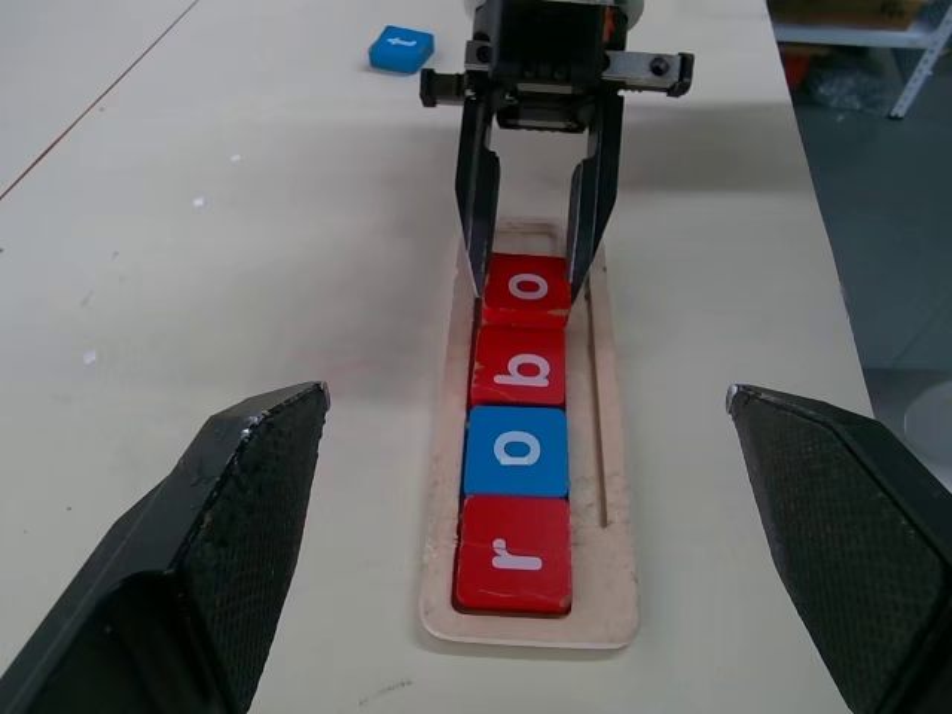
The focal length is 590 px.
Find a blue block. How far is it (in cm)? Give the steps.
Position in the image: (402, 46)
Opposite edges: (373, 46), (430, 55)
Size in the image = sqrt((430 - 373)^2 + (55 - 46)^2) = 58 px
Actual size: about 3.3 cm
Distance from the camera = focal length * actual size / size in the image = 590 * 3.3 / 58 = 33.6 cm
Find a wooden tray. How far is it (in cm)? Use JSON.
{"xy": [619, 565], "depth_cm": 16.2}
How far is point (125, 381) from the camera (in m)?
0.21
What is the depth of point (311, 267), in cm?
24.3
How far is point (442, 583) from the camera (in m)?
0.16
